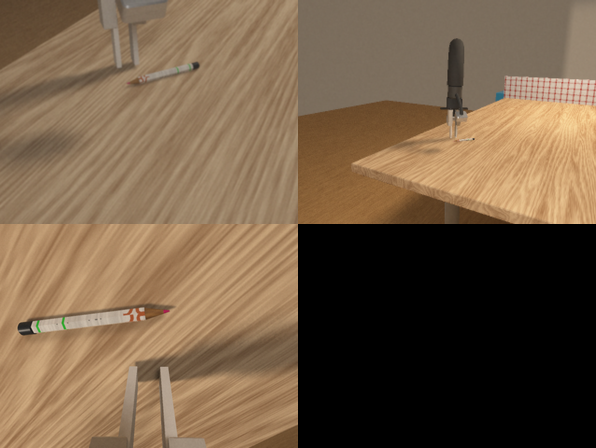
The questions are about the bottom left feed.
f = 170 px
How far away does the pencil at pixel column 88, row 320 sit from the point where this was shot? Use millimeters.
102 millimeters.

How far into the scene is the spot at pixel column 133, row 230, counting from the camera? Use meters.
0.086 meters.

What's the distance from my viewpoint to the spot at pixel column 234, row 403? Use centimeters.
15.0 centimeters.

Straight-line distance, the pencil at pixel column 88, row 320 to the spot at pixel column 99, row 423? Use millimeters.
108 millimeters.

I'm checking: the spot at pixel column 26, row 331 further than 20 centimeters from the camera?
Nope.

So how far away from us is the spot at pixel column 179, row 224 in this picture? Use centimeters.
8.5 centimeters.

